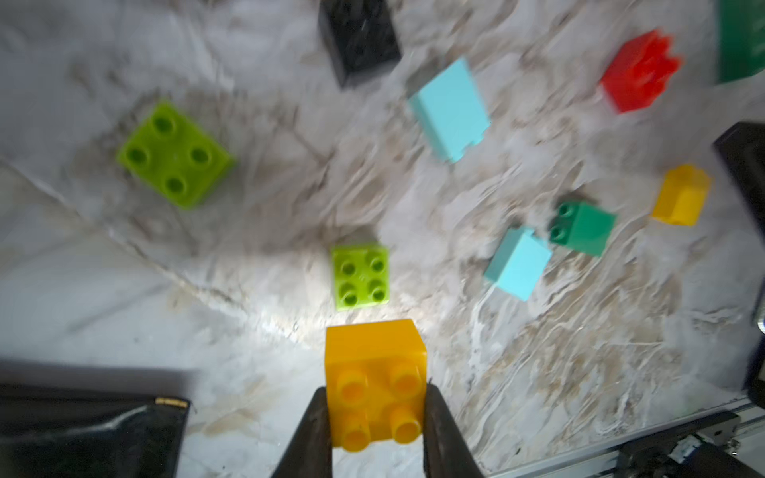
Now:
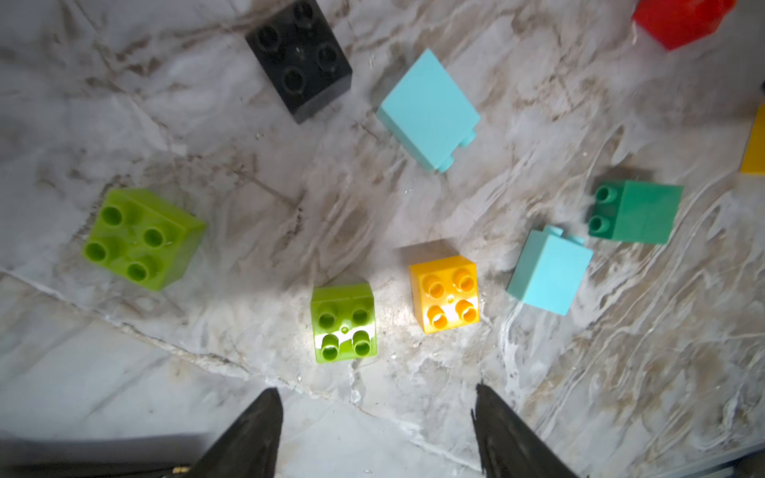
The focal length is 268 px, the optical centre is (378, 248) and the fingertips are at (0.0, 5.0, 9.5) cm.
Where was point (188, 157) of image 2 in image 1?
[234, 93]
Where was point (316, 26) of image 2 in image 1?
[380, 10]
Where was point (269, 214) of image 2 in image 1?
[299, 165]
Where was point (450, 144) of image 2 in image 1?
[463, 141]
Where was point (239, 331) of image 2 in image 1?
[247, 271]
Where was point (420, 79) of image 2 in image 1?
[450, 81]
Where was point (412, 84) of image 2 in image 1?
[444, 83]
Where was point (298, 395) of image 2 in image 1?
[291, 344]
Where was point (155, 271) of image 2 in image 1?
[193, 188]
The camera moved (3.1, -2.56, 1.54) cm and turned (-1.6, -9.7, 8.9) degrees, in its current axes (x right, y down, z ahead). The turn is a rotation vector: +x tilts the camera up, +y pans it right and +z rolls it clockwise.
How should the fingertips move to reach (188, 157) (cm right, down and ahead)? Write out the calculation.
Same point in image 1: (234, 93)
Lens distortion: small
With the camera's turn undone = (234, 93) rotated by (1.6, 9.7, -8.9) degrees = (266, 115)
Shift in x = 266 - 188 = 78 px
Pixels from centre = 266 - 378 = -112 px
Depth = (focal length * move right - pixels from centre * move ahead) / shift = (268 * 3.1 - (-112) * 1.54) / 78 = (830.8 - (-172.48)) / 78 = 1003.28 / 78 = 12.9 cm
Right of the camera ≈ -9.1 cm
Down from the camera ≈ -4.1 cm
From the fingertips = (right, down, depth) - fingertips = (-9.1, -4.1, 12.9) - (0.0, 5.0, 9.5) = (-9.1, -9.1, 3.4) cm
If I closed now, would that point be between the fingertips? no
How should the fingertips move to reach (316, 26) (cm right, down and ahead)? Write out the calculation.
Same point in image 1: (380, 10)
Lens distortion: small
With the camera's turn undone = (380, 10) rotated by (1.6, 9.7, -8.9) degrees = (387, -6)
Shift in x = 387 - 316 = 71 px
Pixels from centre = 387 - 378 = 9 px
Depth = (focal length * move right - pixels from centre * move ahead) / shift = (268 * 3.1 - 9 * 1.54) / 71 = (830.8 - 13.86) / 71 = 816.94 / 71 = 11.5 cm
Right of the camera ≈ -2.7 cm
Down from the camera ≈ -9.0 cm
From the fingertips = (right, down, depth) - fingertips = (-2.7, -9.0, 11.5) - (0.0, 5.0, 9.5) = (-2.7, -14.0, 2.0) cm
If I closed now, would that point be between the fingertips? no
